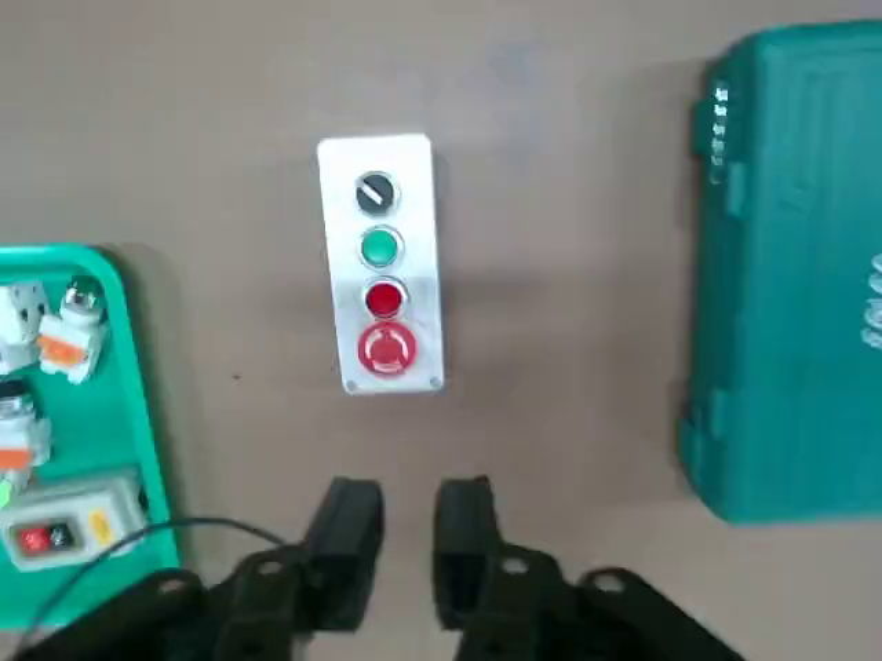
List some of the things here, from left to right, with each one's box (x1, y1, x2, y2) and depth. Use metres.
green plastic tray: [0, 244, 179, 628], 0.448 m
white orange electrical switch: [0, 379, 51, 472], 0.426 m
white orange electrical switch: [37, 275, 106, 384], 0.406 m
white orange electrical switch: [317, 135, 445, 394], 0.324 m
teal plastic case: [679, 21, 882, 523], 0.376 m

